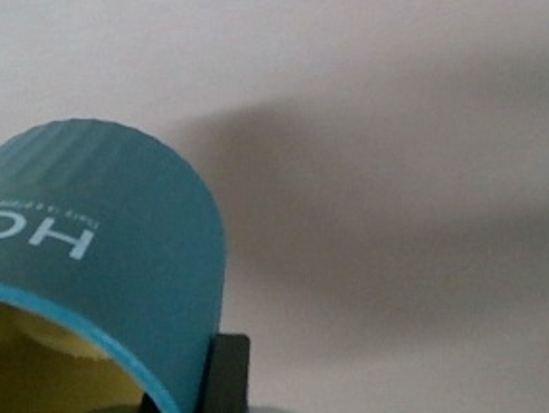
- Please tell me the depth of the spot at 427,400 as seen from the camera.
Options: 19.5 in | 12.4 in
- 12.4 in
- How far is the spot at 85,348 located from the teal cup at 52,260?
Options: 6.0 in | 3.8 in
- 3.8 in
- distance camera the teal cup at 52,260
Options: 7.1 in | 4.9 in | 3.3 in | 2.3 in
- 4.9 in
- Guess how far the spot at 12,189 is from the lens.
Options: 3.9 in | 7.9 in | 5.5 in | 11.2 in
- 5.5 in
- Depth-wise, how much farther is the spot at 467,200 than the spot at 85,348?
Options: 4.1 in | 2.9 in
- 2.9 in
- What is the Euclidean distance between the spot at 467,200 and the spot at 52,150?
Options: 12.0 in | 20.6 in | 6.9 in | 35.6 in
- 6.9 in
